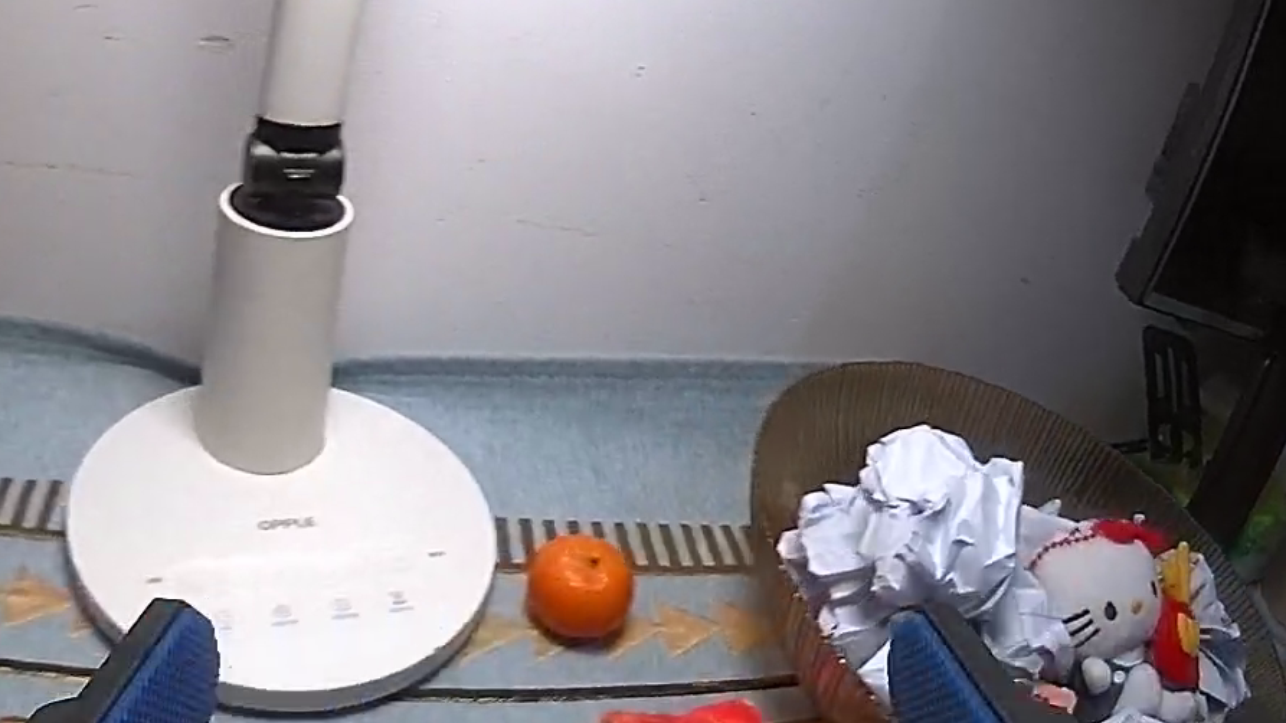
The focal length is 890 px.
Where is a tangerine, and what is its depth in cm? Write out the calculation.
Position in the image: (582, 581)
Edges: (526, 588), (632, 588)
Size in pixels = 632 − 526 = 106 px
Actual size ≈ 3.8 cm
Distance from the camera = focal length × actual size / size in pixels = 890 × 3.8 / 106 = 31.9 cm
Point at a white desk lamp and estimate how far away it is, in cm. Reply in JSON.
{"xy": [334, 542], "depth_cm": 30.2}
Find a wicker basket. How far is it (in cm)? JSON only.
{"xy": [814, 437], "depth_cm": 38.0}
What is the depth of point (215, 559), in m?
0.280
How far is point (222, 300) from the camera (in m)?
0.288
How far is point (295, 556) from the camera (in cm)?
29.2
